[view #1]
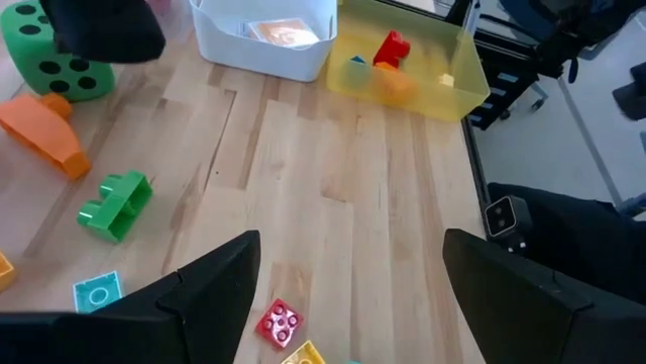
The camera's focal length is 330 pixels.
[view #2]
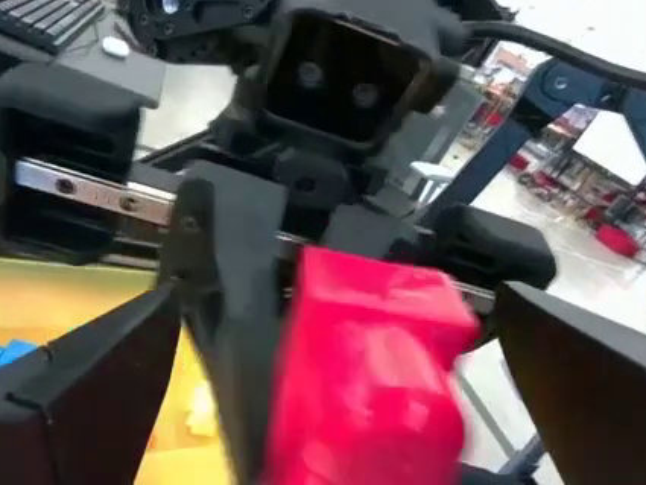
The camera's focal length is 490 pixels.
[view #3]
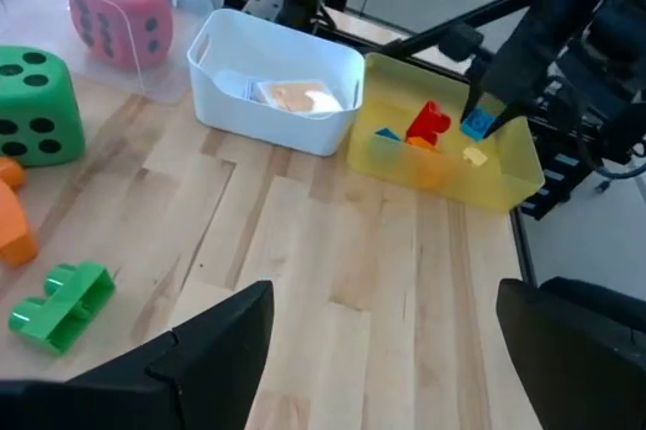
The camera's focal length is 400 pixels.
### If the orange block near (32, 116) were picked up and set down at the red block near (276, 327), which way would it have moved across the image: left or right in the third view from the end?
right

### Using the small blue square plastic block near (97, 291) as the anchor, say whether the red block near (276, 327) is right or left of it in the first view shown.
right

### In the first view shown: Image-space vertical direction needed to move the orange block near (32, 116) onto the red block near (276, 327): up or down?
down

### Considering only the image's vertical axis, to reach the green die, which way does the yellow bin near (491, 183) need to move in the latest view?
up

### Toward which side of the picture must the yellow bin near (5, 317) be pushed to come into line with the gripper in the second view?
right

